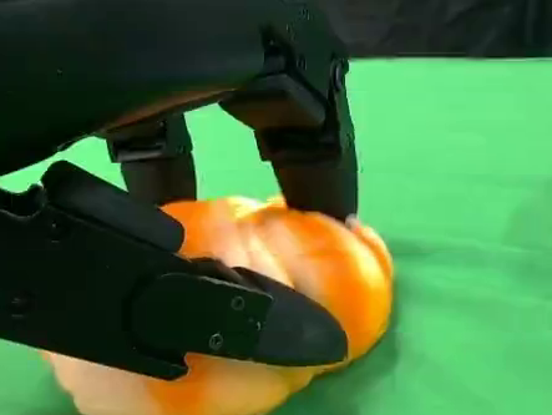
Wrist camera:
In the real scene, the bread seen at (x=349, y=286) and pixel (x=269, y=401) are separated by 3.7 centimetres, point to point.
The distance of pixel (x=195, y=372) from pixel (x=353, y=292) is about 4.7 centimetres.
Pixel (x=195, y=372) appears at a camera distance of 11.6 centimetres.
